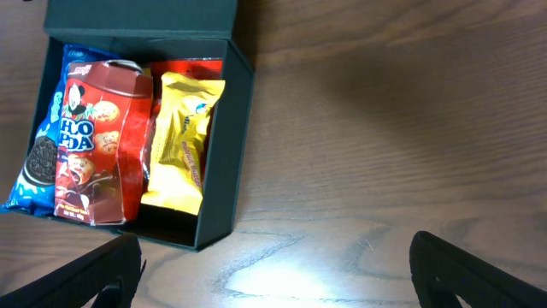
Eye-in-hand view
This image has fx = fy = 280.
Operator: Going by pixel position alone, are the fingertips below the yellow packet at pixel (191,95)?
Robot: Yes.
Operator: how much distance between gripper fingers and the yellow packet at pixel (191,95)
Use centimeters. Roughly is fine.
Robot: The fingertips are 18 cm from the yellow packet.
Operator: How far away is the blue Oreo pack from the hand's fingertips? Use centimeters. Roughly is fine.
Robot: That's about 27 cm.
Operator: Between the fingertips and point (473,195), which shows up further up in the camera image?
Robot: Point (473,195) is further up in the camera image.
